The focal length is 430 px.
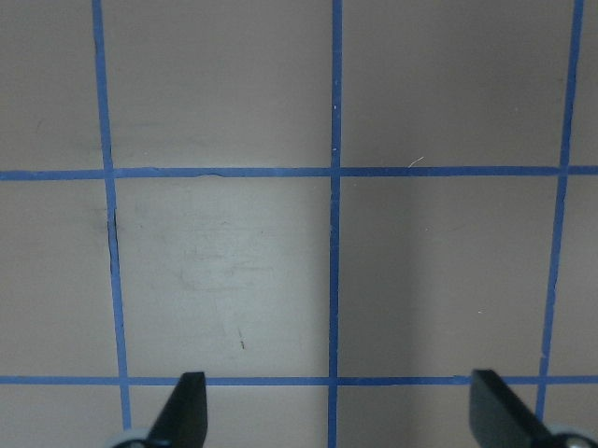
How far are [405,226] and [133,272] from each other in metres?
0.304

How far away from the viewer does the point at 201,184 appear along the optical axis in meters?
0.464

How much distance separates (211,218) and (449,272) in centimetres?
26.8

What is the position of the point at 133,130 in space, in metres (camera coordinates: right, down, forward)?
(-0.177, -0.100, 0.455)

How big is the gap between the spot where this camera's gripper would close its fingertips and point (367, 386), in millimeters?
369

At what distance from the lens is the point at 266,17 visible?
17.18 inches

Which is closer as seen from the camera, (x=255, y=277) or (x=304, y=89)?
(x=304, y=89)

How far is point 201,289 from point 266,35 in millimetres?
278

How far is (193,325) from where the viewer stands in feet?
1.604

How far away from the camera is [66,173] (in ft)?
1.517

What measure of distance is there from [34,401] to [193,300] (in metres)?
0.229

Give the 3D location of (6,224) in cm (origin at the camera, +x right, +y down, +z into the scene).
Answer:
(-32.2, -0.1, 47.1)

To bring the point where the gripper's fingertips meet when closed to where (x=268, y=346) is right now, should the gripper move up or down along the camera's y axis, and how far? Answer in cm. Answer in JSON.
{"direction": "down", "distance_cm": 8.0}

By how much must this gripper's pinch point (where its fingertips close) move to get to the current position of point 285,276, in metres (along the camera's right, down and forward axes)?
(-0.030, -0.001, 0.320)

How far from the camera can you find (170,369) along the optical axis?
0.497 metres

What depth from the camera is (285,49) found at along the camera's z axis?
0.441 meters

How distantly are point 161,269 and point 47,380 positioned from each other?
0.632 feet

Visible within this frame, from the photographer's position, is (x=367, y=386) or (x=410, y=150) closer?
(x=410, y=150)

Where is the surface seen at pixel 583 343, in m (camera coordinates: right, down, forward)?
(0.320, 0.133, 0.490)

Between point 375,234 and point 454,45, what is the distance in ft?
0.689

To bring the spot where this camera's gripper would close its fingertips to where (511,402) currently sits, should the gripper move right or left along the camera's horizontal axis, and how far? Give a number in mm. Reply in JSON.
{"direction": "right", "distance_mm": 46}

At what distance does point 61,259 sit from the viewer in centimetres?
47.7

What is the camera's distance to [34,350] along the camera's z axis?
1.621 ft

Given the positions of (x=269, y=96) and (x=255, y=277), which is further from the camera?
(x=255, y=277)

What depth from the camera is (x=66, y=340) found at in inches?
19.37
